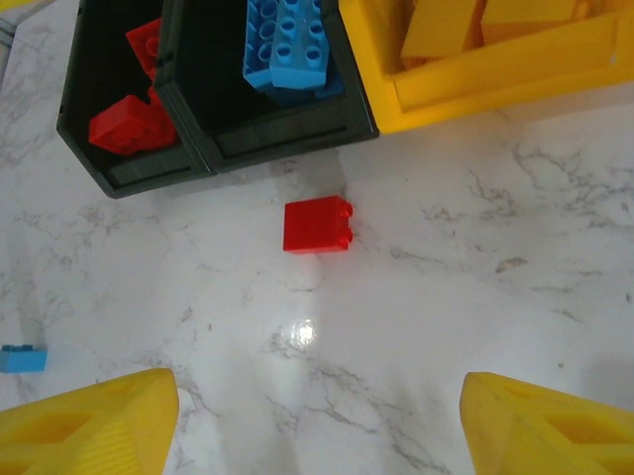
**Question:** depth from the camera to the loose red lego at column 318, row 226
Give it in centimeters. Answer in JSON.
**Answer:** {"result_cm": 23.6}

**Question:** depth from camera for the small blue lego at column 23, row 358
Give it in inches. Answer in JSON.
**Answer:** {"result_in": 14.2}

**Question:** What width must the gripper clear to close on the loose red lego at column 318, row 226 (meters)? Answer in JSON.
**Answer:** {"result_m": 0.042}

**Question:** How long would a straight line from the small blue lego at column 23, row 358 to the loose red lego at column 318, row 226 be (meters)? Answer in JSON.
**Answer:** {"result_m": 0.325}

